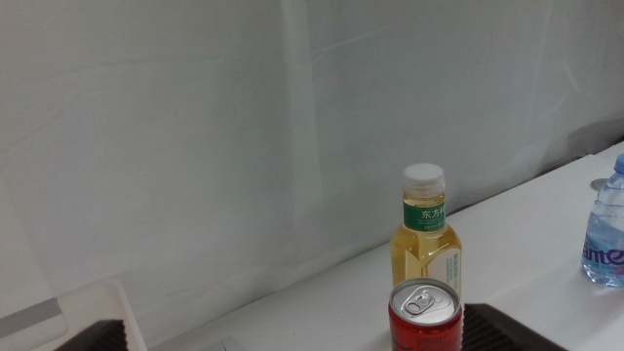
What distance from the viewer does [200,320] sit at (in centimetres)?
54.2

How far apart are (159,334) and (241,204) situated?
0.611ft

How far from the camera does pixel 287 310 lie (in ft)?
1.814

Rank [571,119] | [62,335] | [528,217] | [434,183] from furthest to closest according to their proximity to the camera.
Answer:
[571,119] → [528,217] → [62,335] → [434,183]

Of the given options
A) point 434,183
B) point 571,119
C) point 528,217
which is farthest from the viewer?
point 571,119

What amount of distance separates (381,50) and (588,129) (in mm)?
527

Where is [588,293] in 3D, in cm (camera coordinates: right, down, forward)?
(29.6, 12.5, 48.2)

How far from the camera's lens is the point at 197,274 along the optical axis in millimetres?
511

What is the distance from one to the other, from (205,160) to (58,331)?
237 millimetres

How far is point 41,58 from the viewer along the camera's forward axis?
364 mm

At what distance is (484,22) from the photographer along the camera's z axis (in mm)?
575

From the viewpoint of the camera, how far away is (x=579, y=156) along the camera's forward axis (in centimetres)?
80.7

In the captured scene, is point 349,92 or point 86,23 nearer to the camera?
point 86,23

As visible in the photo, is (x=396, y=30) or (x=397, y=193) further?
(x=397, y=193)

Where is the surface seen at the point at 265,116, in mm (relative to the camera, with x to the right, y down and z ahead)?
(-54, -67, 472)

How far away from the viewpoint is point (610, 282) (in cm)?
48.7

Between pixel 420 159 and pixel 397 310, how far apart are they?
0.953 feet

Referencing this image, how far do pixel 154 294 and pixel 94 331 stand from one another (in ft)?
1.413

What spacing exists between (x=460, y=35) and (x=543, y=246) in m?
0.285

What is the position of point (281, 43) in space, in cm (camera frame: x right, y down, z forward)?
(-3.6, -13.7, 44.7)

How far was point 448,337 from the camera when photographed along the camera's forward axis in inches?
14.40

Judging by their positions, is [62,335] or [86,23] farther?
[62,335]

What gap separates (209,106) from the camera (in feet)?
1.444
